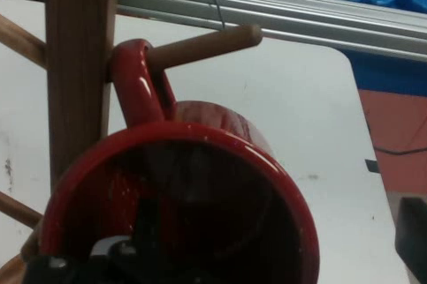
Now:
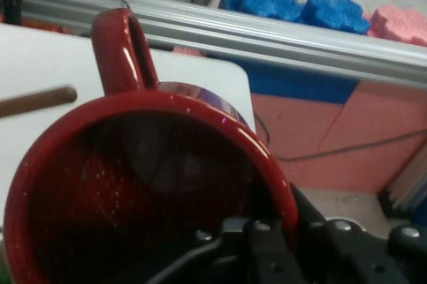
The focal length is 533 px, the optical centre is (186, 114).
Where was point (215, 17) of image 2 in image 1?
[305, 1]
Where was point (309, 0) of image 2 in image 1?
out of view
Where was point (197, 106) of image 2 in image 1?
moved
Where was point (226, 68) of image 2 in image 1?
[326, 52]
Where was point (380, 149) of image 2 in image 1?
out of view
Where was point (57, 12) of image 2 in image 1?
[139, 1]
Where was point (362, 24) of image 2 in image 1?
out of view
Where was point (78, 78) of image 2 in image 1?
hidden
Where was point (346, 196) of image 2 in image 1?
out of view
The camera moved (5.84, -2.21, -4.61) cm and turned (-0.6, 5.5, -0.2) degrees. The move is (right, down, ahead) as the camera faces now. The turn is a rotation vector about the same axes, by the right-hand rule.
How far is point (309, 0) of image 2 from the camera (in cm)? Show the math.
Match in image 1: out of view, so can't triangulate
Depth ≈ 111.7 cm
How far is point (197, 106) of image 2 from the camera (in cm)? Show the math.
Match in image 1: it moved, so can't triangulate
Depth ≈ 15.1 cm
